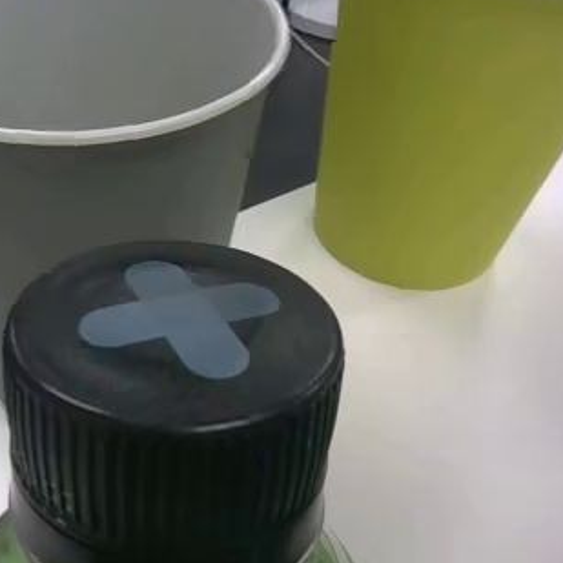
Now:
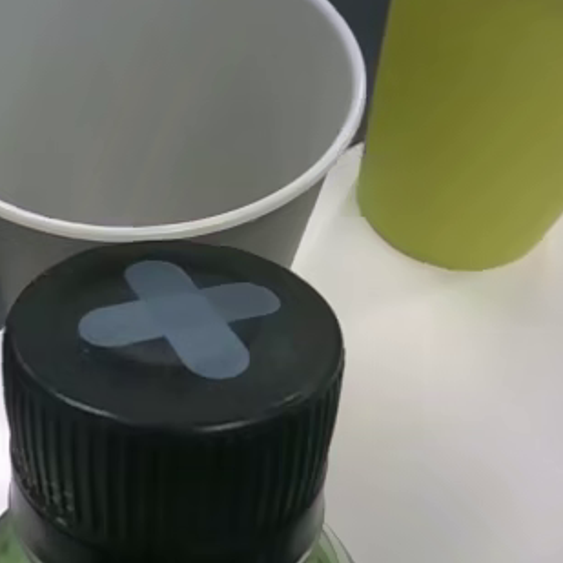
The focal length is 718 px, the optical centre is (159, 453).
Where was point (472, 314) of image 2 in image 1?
[426, 329]
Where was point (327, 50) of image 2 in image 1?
[260, 24]
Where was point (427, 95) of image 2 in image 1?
[370, 107]
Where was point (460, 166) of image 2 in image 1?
[405, 176]
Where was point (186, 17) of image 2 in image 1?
[137, 14]
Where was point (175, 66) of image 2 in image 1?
[128, 64]
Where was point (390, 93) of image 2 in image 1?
[338, 113]
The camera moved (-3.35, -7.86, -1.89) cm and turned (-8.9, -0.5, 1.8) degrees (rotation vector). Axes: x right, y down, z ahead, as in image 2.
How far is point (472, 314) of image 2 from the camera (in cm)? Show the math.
Match in image 1: (426, 329)
Lens distortion: small
Corrected for the turn = (426, 329) rotated by (8.9, 0.5, -1.8) degrees = (438, 200)
Parallax in y = 200 - 314 = -114 px
Pixels from centre = 200 - 453 = -253 px
Depth = (focal length * move down - pixels from centre * move ahead) / parallax = (718 * (-7.86) - (-253) * (-1.89)) / (-114) = (-5643.48 - 478.17) / (-114) = -6121.65 / (-114) = 53.7 cm
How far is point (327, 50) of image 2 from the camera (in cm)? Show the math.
Match in image 1: (260, 24)
Lens distortion: small
Corrected for the turn = (260, 24) rotated by (8.9, 0.5, -1.8) degrees = (262, -149)
Parallax in y = -149 - 50 = -199 px
Pixels from centre = -149 - 453 = -602 px
Depth = (focal length * move down - pixels from centre * move ahead) / parallax = (718 * (-7.86) - (-602) * (-1.89)) / (-199) = (-5643.48 - 1137.78) / (-199) = -6781.26 / (-199) = 34.1 cm
